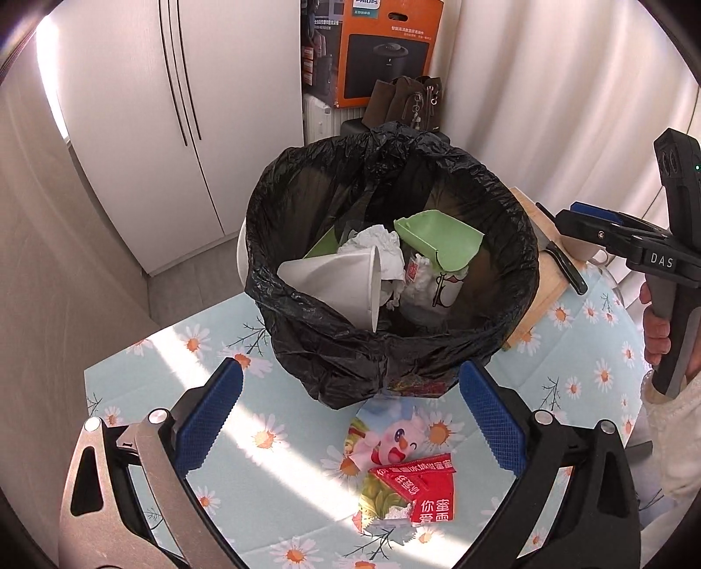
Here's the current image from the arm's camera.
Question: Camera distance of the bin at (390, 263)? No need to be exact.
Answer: The estimated depth of the bin at (390, 263) from the camera is 27 cm.

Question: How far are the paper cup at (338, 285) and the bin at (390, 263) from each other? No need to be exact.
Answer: The paper cup at (338, 285) and the bin at (390, 263) are 8 cm apart.

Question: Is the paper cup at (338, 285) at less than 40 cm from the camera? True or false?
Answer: true

